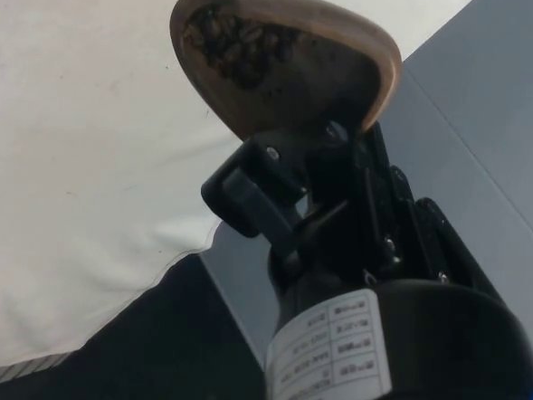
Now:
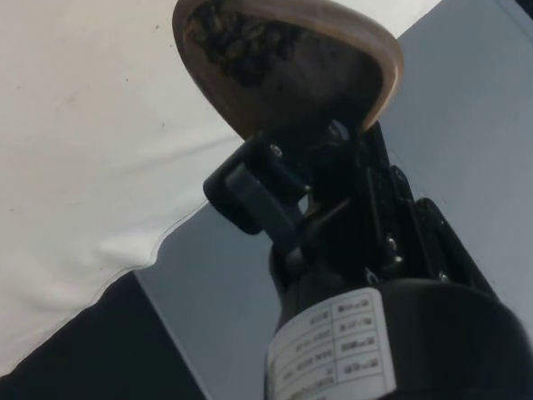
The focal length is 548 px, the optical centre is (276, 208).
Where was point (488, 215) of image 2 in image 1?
out of view
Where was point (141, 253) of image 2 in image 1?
[196, 238]
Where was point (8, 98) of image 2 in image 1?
[52, 89]
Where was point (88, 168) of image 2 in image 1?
[136, 155]
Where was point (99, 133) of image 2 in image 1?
[144, 121]
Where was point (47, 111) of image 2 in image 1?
[91, 101]
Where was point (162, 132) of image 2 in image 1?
[206, 119]
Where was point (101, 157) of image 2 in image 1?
[148, 144]
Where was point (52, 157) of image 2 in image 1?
[101, 145]
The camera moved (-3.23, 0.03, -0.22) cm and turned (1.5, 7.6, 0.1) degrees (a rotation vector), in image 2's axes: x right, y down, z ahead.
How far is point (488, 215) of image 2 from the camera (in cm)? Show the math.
In image 1: out of view, so can't triangulate
Depth by eye ~ 120.8 cm
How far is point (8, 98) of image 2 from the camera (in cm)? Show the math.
In image 1: (52, 89)
Lens distortion: small
With the camera's turn undone = (52, 89) rotated by (-1.5, -7.6, -0.1) degrees = (-37, 97)
Parallax in x = -37 - 8 = -45 px
Pixels from centre = -37 - 276 = -313 px
Depth = (focal length * move right - pixels from centre * move ahead) / parallax = (548 * (-3.23) - (-313) * (-0.22)) / (-45) = (-1770.04 - 68.86) / (-45) = -1838.9 / (-45) = 40.9 cm
